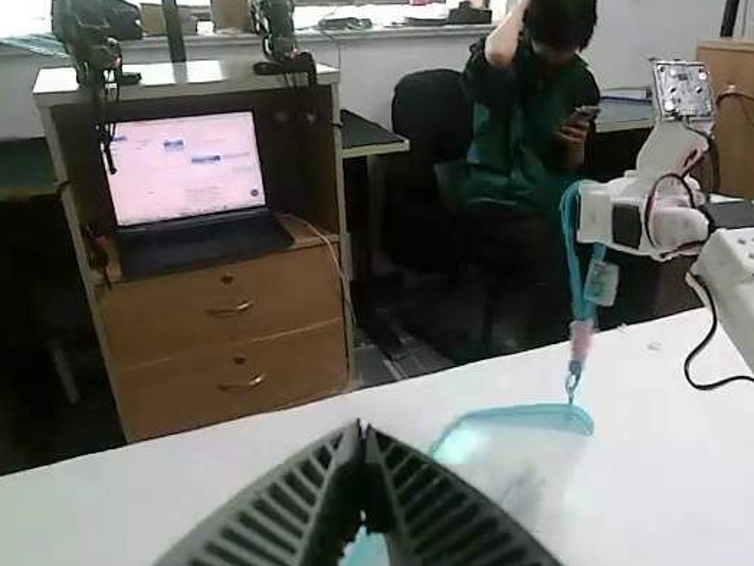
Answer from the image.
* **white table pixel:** [127, 520]
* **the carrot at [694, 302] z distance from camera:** not in this picture
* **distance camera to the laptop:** 158.6 centimetres
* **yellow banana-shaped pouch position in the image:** yellow banana-shaped pouch not found
